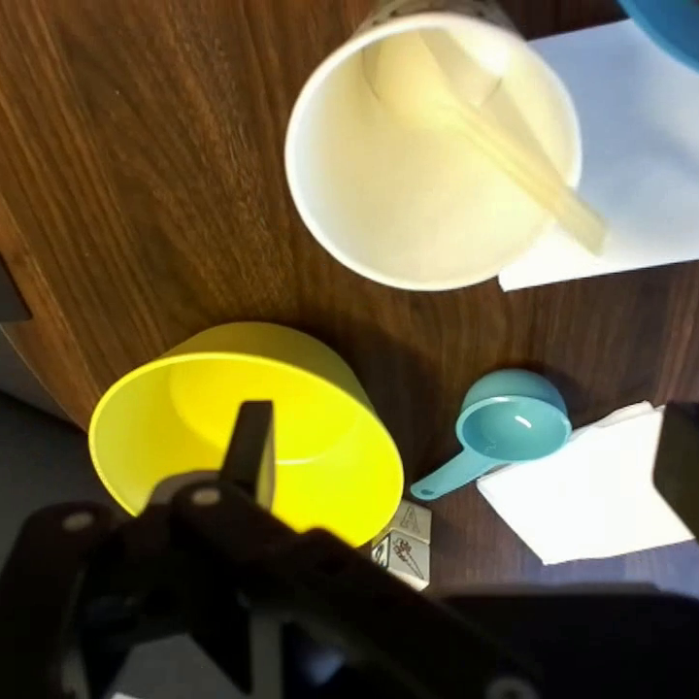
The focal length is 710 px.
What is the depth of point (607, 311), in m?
0.383
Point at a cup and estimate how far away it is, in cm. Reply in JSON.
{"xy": [513, 425], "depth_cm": 40.9}
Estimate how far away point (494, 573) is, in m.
0.547
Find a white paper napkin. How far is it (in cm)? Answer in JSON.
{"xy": [672, 124], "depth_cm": 31.6}
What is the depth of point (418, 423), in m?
0.451
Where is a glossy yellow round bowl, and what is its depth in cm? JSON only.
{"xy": [163, 418], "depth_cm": 44.5}
